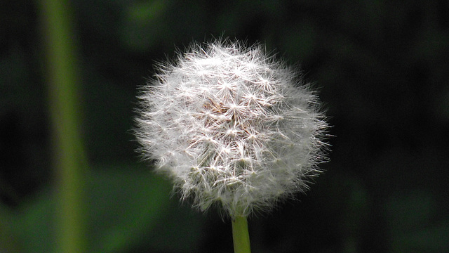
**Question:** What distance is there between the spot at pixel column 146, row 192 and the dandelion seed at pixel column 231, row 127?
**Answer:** 1.8 inches

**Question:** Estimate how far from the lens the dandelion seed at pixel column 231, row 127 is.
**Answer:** 5.6 inches

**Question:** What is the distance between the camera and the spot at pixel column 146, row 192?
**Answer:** 7.0 inches

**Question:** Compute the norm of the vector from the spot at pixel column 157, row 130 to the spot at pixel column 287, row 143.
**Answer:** 1.3 inches

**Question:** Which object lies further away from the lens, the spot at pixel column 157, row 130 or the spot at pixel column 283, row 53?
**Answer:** the spot at pixel column 283, row 53

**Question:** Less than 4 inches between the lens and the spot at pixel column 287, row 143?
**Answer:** no

